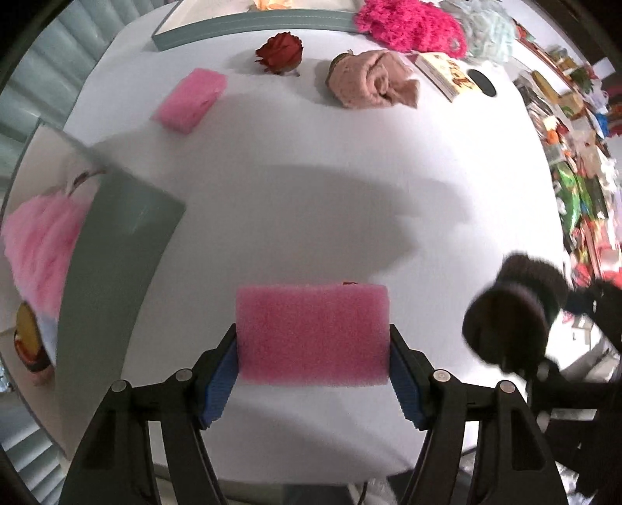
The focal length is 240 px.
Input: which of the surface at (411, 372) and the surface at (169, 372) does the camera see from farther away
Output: the surface at (169, 372)
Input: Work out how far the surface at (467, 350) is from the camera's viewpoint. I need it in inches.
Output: 7.6 in
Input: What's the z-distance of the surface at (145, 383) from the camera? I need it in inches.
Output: 6.7 in
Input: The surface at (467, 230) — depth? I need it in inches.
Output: 7.6 in
